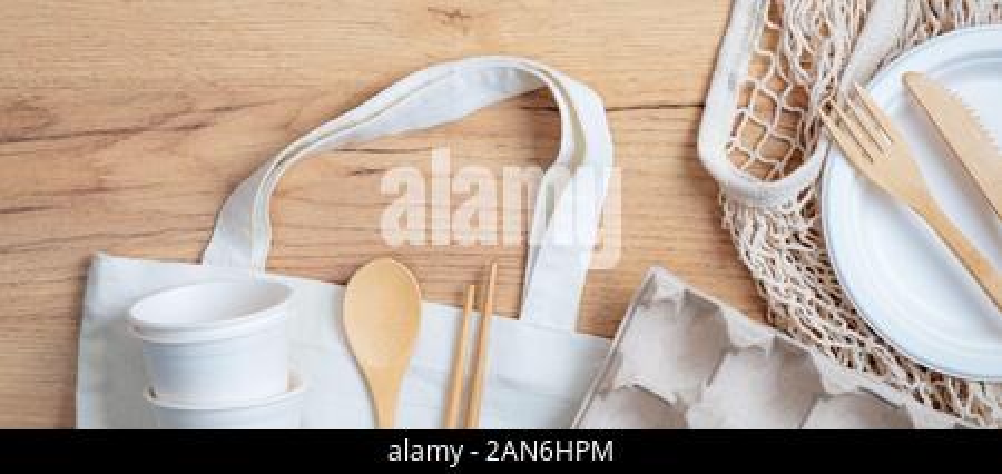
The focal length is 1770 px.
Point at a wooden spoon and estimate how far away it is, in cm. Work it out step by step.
Pixel: (384, 330)
Endpoints: (381, 259), (384, 428)
Size in the image = √((384 − 381)² + (428 − 259)²) = 169 px
True size ≈ 11.0 cm
Distance from the camera = focal length × true size / size in the image = 1770 × 11.0 / 169 = 115.2 cm
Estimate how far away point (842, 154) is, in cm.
112.3
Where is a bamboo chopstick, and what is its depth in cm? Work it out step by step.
Pixel: (482, 354)
Endpoints: (470, 428), (493, 263)
Size in the image = √((493 − 470)² + (428 − 263)²) = 167 px
True size ≈ 10.7 cm
Distance from the camera = focal length × true size / size in the image = 1770 × 10.7 / 167 = 113.4 cm
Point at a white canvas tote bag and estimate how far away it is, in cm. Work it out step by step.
Pixel: (317, 330)
Endpoints: (81, 357), (597, 214)
Size in the image = √((597 − 81)² + (357 − 214)²) = 535 px
True size ≈ 34.7 cm
Distance from the camera = focal length × true size / size in the image = 1770 × 34.7 / 535 = 114.8 cm
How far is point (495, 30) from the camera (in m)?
1.156
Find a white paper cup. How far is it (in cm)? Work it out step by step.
Pixel: (217, 341)
Endpoints: (143, 346), (286, 337)
Size in the image = √((286 − 143)² + (346 − 337)²) = 143 px
True size ≈ 8.7 cm
Distance from the camera = focal length × true size / size in the image = 1770 × 8.7 / 143 = 107.7 cm
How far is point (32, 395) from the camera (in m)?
1.174
